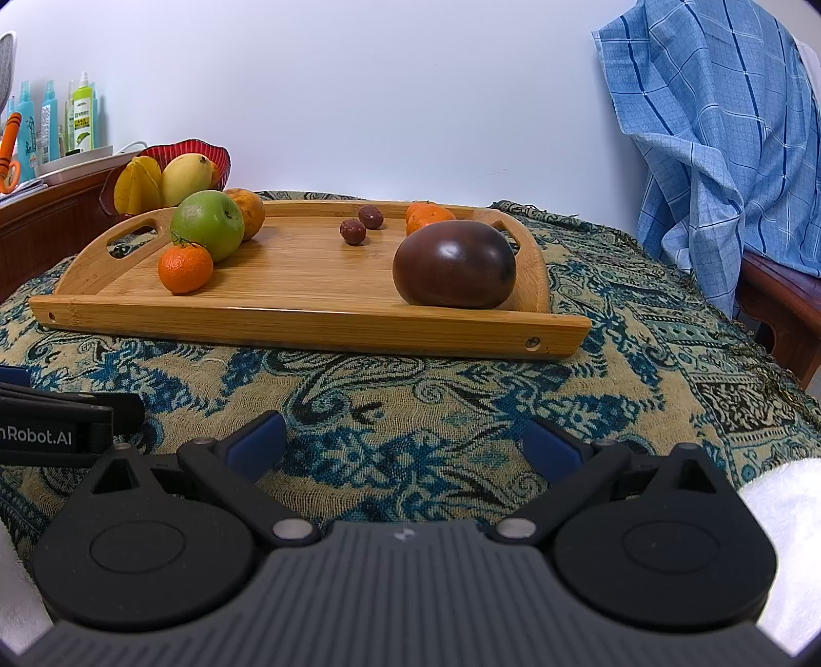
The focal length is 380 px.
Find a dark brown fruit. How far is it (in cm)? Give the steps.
Location: (451, 262)
Endpoints: (394, 260), (515, 266)
Apparent span = sqrt((515 - 394)^2 + (266 - 260)^2) = 121 px
Real span ≈ 6.3 cm
Distance = focal length * real span / apparent span = 380 * 6.3 / 121 = 19.8 cm
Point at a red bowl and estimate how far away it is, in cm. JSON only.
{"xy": [163, 154], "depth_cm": 52.8}
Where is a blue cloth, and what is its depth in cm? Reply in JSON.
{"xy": [694, 123], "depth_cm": 44.7}
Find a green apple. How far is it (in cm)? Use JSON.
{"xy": [206, 218], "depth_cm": 24.0}
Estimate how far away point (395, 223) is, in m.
0.38
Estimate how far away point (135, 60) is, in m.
0.52
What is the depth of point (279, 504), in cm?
6.3
